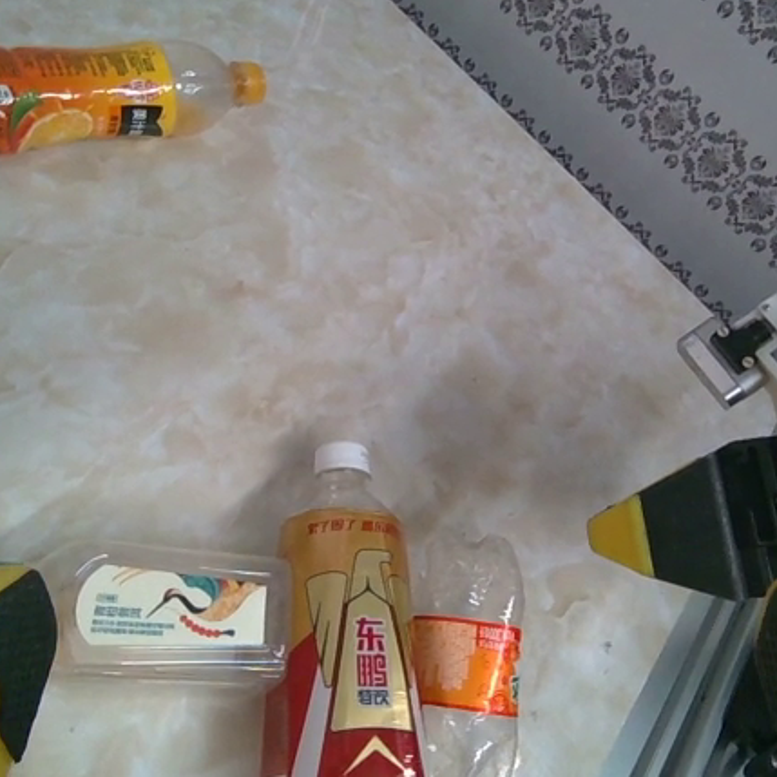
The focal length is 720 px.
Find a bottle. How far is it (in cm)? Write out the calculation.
Pixel: (19, 98)
Edge pixels: (102, 48), (104, 137)
Apparent size = √((104 - 102)² + (137 - 48)²) = 89 px
Real size ≈ 5.4 cm
Depth = focal length · real size / apparent size = 720 · 5.4 / 89 = 43.7 cm
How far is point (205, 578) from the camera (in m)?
0.31
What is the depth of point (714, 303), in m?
0.75
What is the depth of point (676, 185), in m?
0.72
